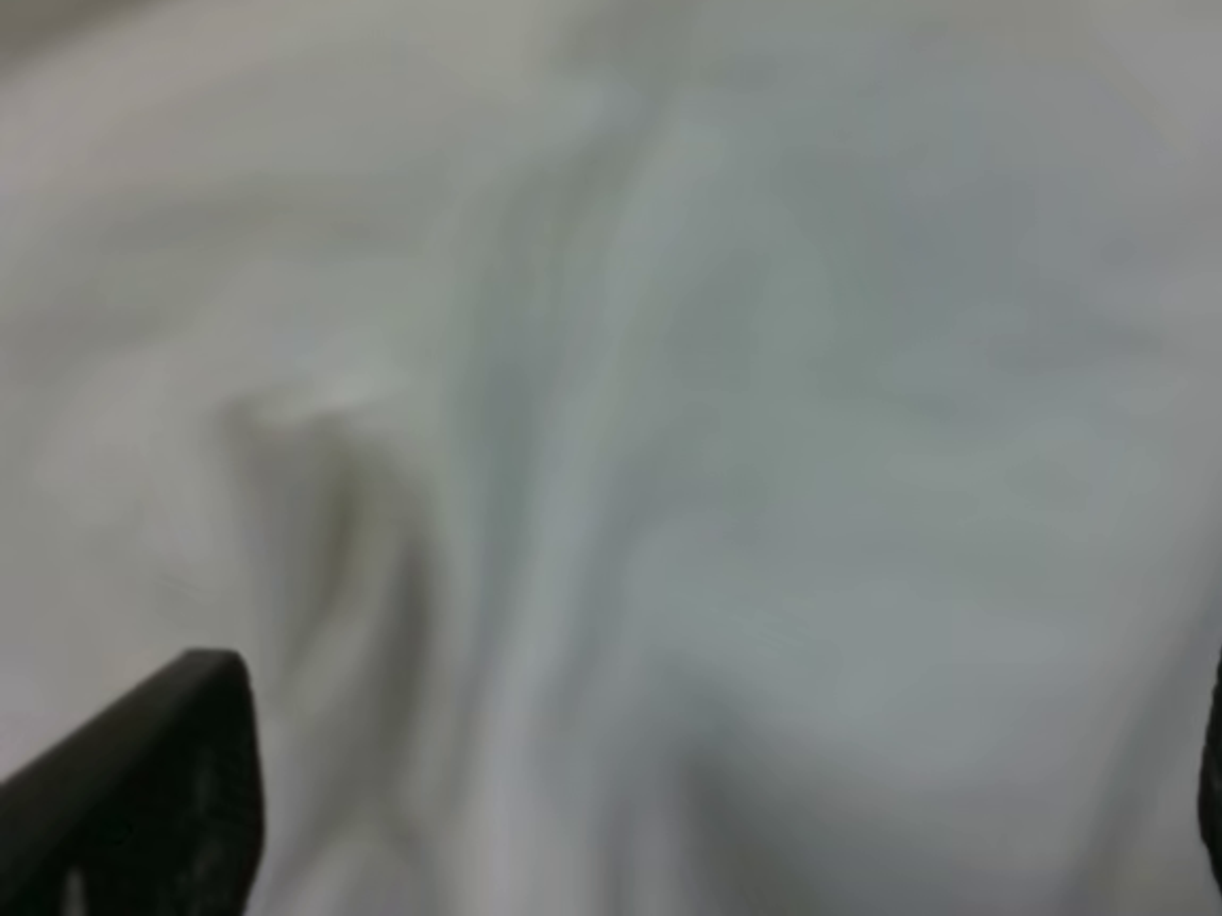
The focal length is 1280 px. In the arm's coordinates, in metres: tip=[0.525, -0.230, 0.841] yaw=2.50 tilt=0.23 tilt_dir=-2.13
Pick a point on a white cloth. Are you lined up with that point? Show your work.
White cloth: at (719, 375)
Spot straight below the gripper: (715, 532)
Offset right in the image ≈ 0.001 m
Offset up in the image ≈ 0.024 m
Image right, in the arm's axes = (cos(yaw), sin(yaw)) = (cos(2.50), sin(2.50)) = (-0.801, 0.598)
Image up, in the arm's axes = (-sin(yaw), cos(yaw)) = (-0.598, -0.801)
Move = offset right · image right + offset up · image up = 0.001 · (-0.801, 0.598) + 0.024 · (-0.598, -0.801) = (-0.015, -0.019) m
Goal = tip + move = (0.525, -0.230) + (-0.015, -0.019) = (0.510, -0.249) m
Length of the move = √((-0.015)² + (-0.019)²) = 0.024 m
Lined up (within 0.02 m)? 0.024 ≥ 0.02, so no
